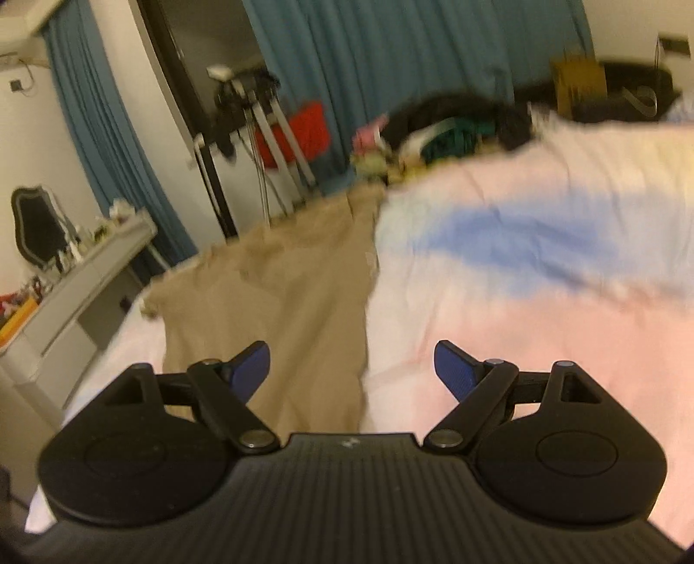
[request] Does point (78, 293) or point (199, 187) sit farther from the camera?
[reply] point (199, 187)
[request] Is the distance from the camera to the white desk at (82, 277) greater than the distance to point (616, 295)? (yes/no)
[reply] yes
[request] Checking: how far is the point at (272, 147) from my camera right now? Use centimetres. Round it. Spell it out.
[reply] one hundred six centimetres
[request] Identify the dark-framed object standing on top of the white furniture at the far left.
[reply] It is a mirror with a dark frame.
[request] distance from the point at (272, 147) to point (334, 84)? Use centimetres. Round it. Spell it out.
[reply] fifty-three centimetres
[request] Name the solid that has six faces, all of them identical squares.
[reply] A cube
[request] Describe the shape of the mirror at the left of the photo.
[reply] The mirror is roughly oval.
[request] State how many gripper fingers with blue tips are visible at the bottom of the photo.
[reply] Two fingers
